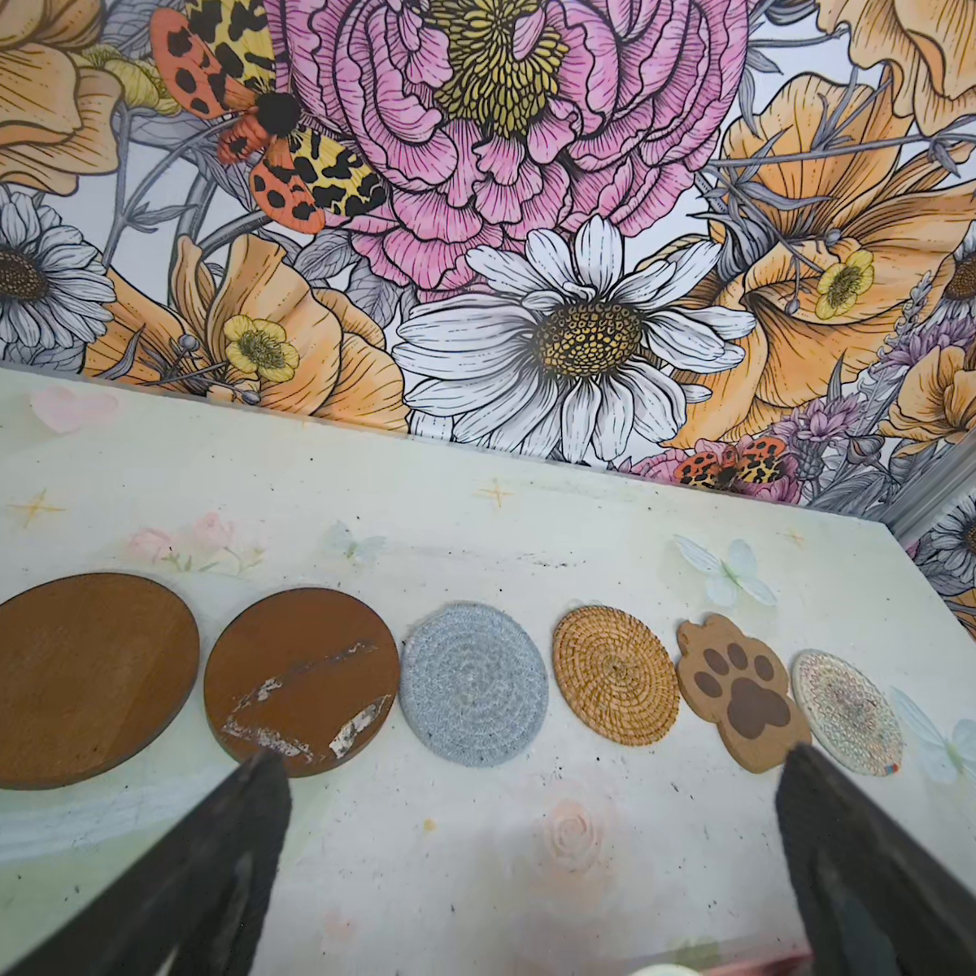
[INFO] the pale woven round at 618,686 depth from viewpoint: 0.413m
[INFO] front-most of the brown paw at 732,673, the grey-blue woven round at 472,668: the grey-blue woven round
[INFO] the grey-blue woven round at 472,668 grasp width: 0.101m
